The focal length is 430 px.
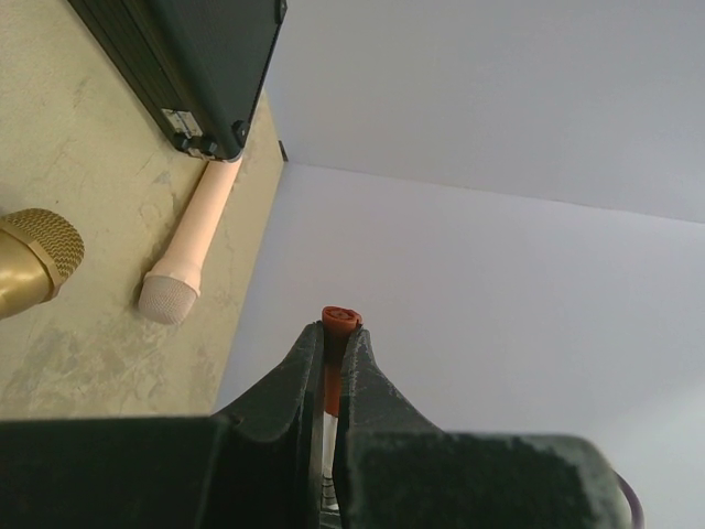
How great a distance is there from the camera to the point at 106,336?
34.9 cm

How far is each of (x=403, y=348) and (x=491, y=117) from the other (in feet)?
1.27

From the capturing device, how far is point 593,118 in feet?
2.00

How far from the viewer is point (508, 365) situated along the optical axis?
69.7cm

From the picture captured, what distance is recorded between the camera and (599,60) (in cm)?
52.2

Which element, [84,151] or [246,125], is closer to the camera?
[84,151]

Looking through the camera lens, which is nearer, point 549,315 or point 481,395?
point 481,395

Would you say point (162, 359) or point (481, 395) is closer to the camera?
point (162, 359)

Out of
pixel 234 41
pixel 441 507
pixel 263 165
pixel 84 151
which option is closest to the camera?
pixel 441 507

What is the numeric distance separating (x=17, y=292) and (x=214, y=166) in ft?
0.93

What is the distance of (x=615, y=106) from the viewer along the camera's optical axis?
22.92 inches

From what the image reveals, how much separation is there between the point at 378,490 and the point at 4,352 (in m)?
0.31

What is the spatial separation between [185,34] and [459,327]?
1.913 ft

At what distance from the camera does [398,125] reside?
0.69 m

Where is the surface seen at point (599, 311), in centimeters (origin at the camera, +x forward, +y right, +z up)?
(73.1, 41.2, -7.4)

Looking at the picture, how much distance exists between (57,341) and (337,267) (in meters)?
0.50

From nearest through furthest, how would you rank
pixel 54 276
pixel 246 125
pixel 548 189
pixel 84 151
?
pixel 54 276 → pixel 84 151 → pixel 246 125 → pixel 548 189

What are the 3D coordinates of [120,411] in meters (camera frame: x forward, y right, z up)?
(0.388, -0.218, -0.131)

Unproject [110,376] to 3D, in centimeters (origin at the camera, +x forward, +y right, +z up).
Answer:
(36.3, -21.3, -9.3)

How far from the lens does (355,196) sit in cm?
82.2

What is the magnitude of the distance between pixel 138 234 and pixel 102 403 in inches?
5.76

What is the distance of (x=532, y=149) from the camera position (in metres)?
0.69

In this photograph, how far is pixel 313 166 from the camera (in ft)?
2.78
